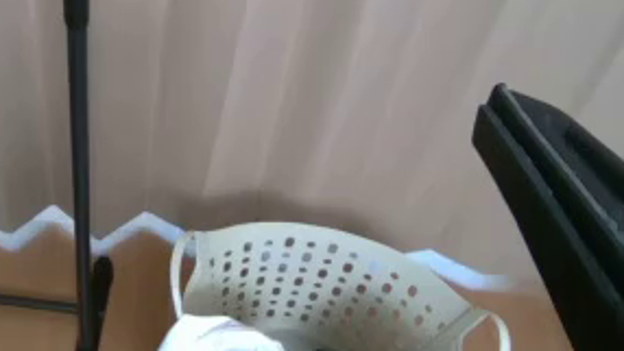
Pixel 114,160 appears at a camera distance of 1291 mm.
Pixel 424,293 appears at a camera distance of 1209 mm.
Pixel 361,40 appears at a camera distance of 1087 mm.
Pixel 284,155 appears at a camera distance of 1299 mm.
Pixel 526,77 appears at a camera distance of 1194 mm.
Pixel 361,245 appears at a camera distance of 1224 mm.
